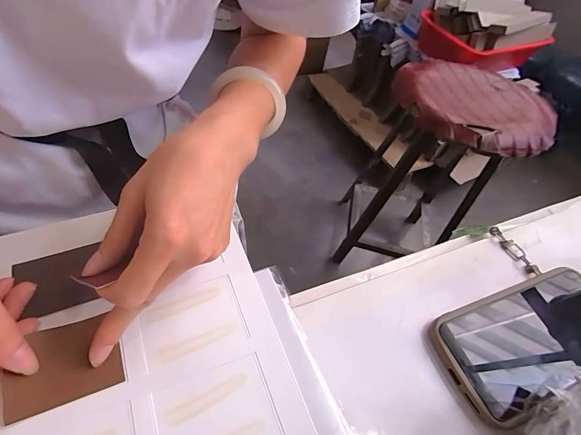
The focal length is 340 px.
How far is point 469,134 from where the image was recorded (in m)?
0.747

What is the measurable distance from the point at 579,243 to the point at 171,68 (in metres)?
0.435

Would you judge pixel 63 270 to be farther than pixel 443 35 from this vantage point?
No

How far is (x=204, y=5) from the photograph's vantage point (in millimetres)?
216

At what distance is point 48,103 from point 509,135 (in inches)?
32.86

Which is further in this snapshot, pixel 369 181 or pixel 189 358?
pixel 369 181

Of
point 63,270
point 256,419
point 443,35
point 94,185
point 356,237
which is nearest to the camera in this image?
point 256,419

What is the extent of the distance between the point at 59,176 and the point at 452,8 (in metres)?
1.348

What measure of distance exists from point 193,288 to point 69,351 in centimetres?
8.8

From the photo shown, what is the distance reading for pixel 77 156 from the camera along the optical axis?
0.263 meters

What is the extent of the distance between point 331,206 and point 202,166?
3.826ft

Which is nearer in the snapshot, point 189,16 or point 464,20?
point 189,16

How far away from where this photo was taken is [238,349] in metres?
0.233

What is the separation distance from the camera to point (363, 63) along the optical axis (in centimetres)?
155.1

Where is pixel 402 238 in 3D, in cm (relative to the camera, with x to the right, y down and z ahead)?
(41.9, 8.0, 137.1)

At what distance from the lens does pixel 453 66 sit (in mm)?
920

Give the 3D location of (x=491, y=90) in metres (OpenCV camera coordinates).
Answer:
(0.480, -0.310, 0.882)

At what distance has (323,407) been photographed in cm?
22.6

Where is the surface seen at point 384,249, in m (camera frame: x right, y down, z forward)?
(0.281, 0.097, 1.105)

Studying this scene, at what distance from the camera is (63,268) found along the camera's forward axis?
24.5 cm

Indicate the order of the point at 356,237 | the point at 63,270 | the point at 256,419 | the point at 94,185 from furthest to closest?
the point at 356,237 > the point at 94,185 > the point at 63,270 > the point at 256,419

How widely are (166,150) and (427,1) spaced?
4.691 feet

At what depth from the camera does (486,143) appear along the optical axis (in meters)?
0.734
